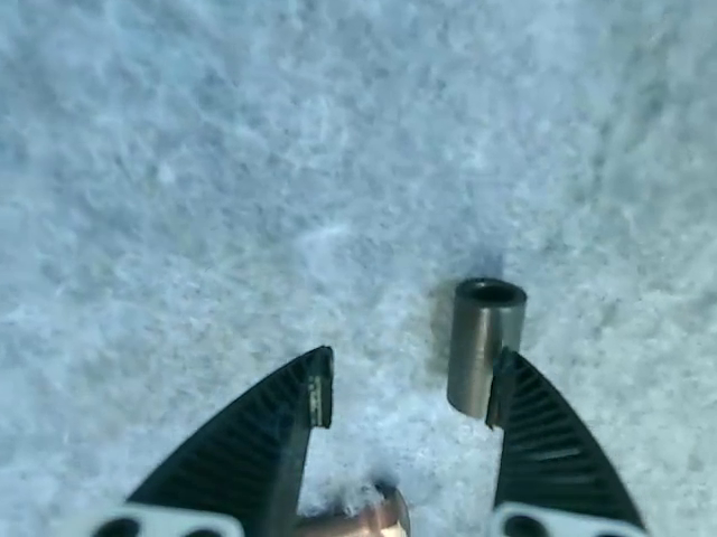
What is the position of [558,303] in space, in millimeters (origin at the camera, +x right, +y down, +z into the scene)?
(52, 10, 142)

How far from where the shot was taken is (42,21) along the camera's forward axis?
9.9 centimetres

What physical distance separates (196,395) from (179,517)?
0.069 metres

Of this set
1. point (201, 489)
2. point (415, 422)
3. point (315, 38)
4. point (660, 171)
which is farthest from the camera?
point (415, 422)

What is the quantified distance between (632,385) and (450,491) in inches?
2.61

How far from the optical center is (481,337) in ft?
0.411

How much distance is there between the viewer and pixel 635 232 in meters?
0.136

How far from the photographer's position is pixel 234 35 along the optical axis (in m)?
0.105

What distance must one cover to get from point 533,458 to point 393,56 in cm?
8.6

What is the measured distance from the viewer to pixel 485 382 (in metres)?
0.129

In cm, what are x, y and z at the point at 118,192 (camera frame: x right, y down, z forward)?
(-5.7, -1.7, 11.4)

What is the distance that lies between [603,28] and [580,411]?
109 mm

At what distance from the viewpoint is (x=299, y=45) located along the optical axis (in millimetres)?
107

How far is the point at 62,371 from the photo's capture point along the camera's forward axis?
130 millimetres

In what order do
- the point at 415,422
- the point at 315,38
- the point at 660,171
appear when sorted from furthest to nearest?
the point at 415,422 > the point at 660,171 > the point at 315,38

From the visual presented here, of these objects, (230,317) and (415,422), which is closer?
(230,317)

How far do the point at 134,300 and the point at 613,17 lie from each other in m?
0.130

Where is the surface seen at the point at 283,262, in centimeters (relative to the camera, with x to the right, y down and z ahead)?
(-2.2, -0.2, 12.6)

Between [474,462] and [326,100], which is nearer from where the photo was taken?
[326,100]

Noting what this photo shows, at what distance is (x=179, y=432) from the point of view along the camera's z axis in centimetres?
14.2

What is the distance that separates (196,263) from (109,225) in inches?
0.82

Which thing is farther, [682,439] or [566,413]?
[682,439]

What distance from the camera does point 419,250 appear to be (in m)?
0.129
